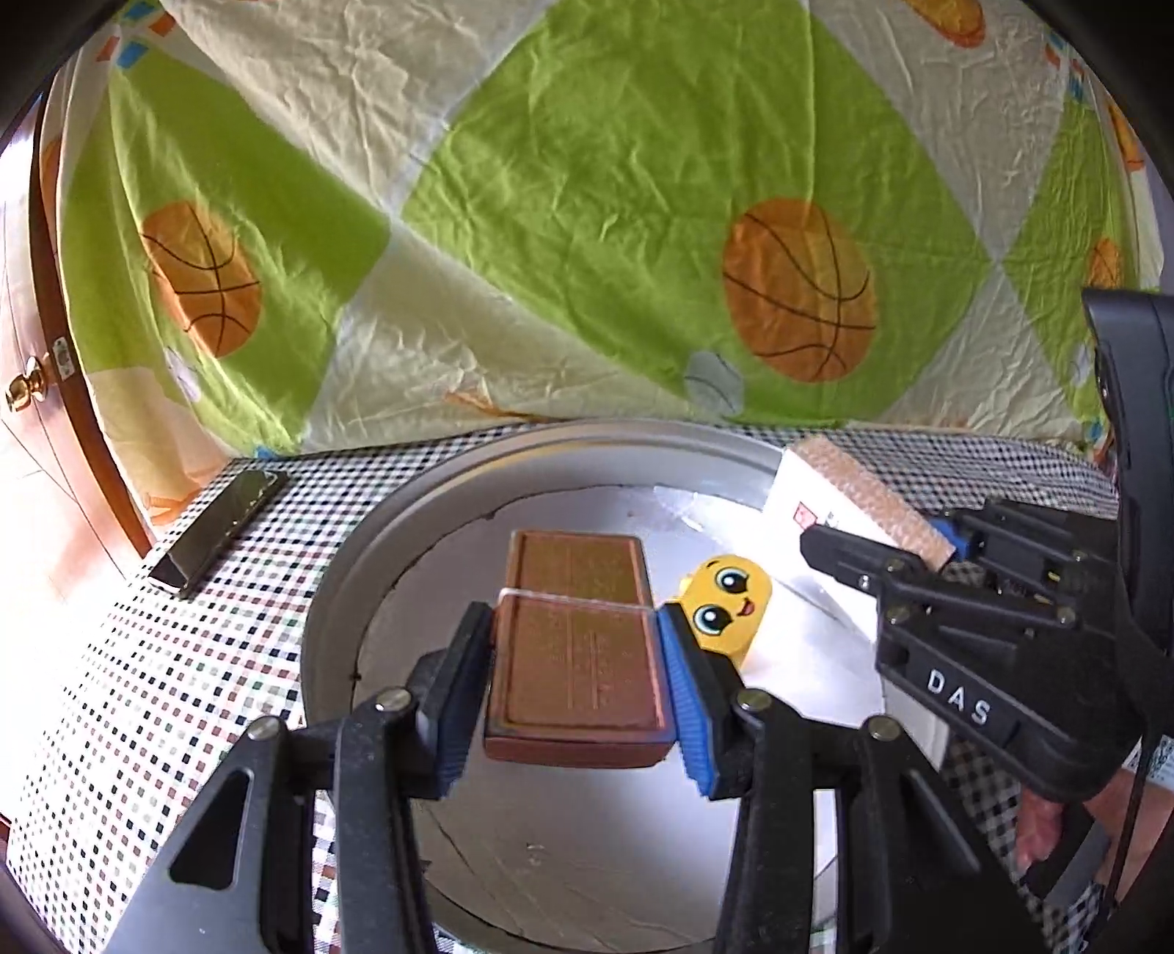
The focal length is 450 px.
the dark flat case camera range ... 29.2 cm
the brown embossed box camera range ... 9.6 cm
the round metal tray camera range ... 17.2 cm
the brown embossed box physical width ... 4.0 cm
